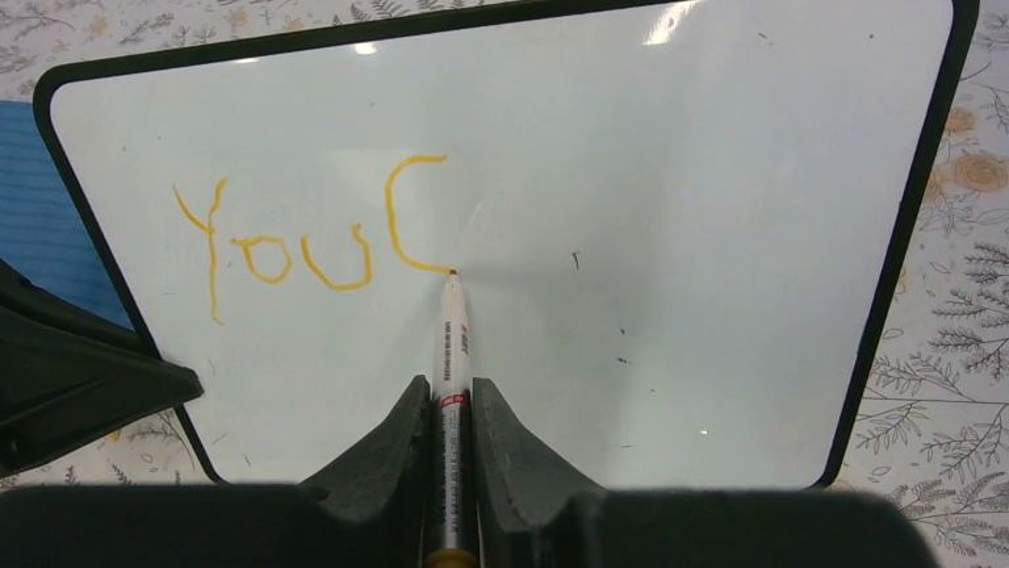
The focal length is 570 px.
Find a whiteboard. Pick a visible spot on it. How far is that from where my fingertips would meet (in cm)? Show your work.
Where the fingertips would meet: at (454, 392), depth ≈ 14.9 cm
Whiteboard: at (650, 187), depth ≈ 19.8 cm
Forward = object depth - fingertip depth = 19.8 - 14.9 = 4.9 cm
Right of the fingertips ≈ 6.8 cm
Down from the fingertips ≈ -6.5 cm
Total distance = sqrt(forward^2 + right^2 + down^2) = sqrt(4.9^2 + 6.8^2 + (-6.5)^2) = 10.6 cm
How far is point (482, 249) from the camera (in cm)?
21.5
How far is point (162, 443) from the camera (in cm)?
34.0
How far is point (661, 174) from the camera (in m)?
0.195
